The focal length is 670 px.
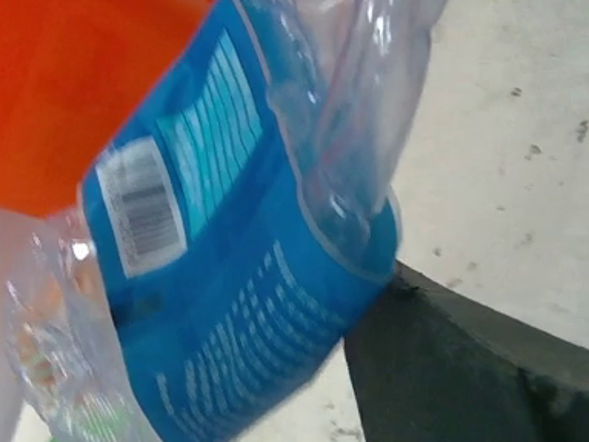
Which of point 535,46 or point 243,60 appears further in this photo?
point 535,46

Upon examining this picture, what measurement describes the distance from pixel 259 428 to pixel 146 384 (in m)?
0.322

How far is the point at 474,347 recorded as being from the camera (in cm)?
9.2

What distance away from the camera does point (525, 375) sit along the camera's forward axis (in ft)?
0.272

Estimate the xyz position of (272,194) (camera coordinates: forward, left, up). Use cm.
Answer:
(10.6, 0.4, 0.4)

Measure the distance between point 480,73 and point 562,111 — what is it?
57 millimetres

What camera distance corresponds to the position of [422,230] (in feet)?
1.299

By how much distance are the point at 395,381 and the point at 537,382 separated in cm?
4.1

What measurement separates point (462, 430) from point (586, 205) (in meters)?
0.265

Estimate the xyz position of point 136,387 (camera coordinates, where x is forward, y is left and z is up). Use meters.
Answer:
(0.137, 0.033, -0.034)

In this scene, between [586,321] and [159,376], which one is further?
[586,321]

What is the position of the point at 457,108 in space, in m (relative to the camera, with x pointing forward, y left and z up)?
(0.402, -0.090, 0.065)

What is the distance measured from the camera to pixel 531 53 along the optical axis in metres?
0.379

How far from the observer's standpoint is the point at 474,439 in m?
0.093

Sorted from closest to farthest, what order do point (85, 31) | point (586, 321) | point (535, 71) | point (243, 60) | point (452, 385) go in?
point (452, 385), point (243, 60), point (586, 321), point (535, 71), point (85, 31)

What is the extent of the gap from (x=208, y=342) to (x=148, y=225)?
0.037 metres

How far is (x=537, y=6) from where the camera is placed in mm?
384

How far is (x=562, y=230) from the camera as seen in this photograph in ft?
1.113

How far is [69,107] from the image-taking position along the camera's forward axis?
44.8cm

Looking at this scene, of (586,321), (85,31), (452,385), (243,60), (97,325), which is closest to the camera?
(452,385)

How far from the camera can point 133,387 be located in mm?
137

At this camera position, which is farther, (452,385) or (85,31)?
(85,31)

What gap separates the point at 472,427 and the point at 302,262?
0.100 feet
